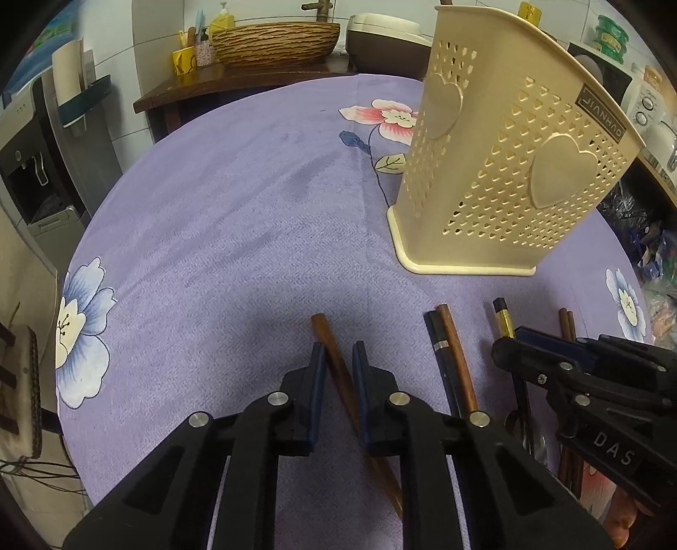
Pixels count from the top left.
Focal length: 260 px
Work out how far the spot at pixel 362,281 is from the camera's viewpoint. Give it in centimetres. I'd estimate 15.3 cm.
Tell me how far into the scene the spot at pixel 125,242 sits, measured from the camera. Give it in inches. 5.8 in, roughly.
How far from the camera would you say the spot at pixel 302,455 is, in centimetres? It's 6.6 cm away.
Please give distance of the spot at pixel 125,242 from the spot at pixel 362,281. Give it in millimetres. Estimated: 181 mm.
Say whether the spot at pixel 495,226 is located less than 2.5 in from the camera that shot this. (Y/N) N
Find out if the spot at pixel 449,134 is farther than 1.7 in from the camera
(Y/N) Y
